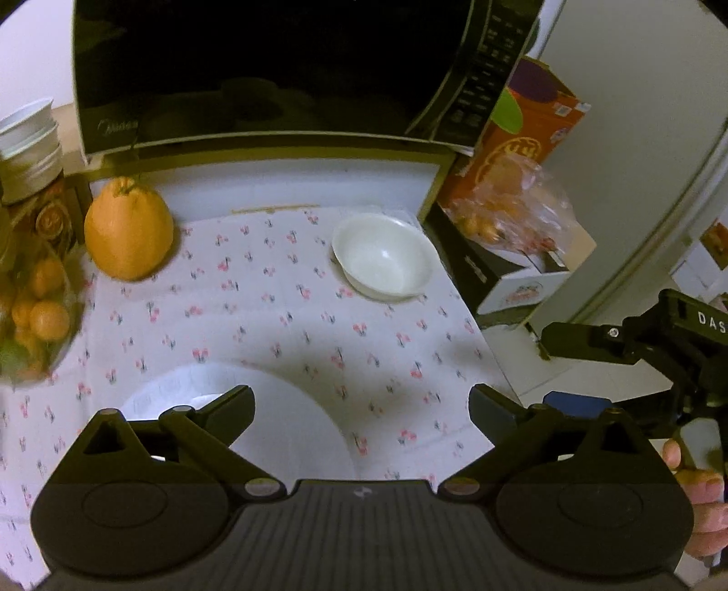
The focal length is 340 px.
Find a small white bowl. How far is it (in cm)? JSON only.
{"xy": [385, 257], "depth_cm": 37.8}
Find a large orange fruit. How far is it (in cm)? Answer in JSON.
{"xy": [128, 237], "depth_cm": 23.3}
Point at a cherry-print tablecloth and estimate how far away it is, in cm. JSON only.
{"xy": [282, 318], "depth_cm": 30.0}
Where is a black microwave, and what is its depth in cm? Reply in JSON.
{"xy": [273, 68], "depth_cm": 21.8}
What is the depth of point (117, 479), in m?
0.051
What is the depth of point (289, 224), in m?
0.376
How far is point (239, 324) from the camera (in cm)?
28.5
